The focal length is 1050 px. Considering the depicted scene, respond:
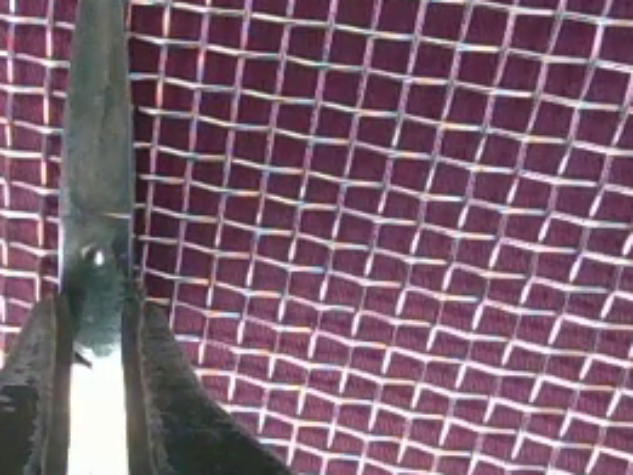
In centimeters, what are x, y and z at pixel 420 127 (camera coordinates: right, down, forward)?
(1.3, -1.4, 13.9)

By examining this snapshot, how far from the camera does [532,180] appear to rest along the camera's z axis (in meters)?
0.141

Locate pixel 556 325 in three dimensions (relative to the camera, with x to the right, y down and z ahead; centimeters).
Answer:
(3.1, 1.2, 15.0)

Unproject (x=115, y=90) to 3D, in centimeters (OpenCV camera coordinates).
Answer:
(-2.7, -2.0, 13.7)

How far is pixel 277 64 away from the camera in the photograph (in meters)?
0.136

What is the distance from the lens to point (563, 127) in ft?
0.452

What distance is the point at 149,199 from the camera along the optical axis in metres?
0.146

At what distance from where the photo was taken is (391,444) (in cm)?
16.2

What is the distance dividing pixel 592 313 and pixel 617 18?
41mm

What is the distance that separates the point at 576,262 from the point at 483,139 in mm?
21

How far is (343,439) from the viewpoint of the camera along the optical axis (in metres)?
0.163

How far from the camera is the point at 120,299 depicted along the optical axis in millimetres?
138

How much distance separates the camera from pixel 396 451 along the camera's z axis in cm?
16.3

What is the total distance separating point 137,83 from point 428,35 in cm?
3.8

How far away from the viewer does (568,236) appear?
145mm

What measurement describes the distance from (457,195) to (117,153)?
1.78 inches
